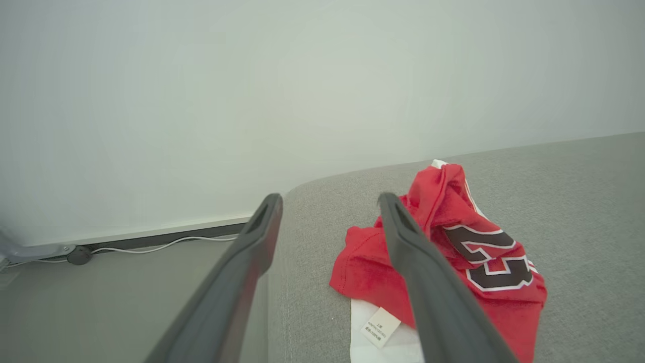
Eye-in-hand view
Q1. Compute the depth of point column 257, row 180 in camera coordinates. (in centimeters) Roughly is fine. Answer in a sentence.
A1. Relative to the camera, point column 257, row 180 sits at a depth of 74 cm.

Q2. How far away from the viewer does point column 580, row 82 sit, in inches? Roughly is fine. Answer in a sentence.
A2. Point column 580, row 82 has a depth from the camera of 27 in.

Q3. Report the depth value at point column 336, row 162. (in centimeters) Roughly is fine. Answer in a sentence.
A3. Point column 336, row 162 is at a depth of 74 cm.

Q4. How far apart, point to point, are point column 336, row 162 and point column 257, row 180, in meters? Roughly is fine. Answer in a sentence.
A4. Point column 336, row 162 and point column 257, row 180 are 0.24 m apart.

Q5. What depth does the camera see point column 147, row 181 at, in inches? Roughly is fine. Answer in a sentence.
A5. Seen from the camera, point column 147, row 181 lies at a depth of 27 in.

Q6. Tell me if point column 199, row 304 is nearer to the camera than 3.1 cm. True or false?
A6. false

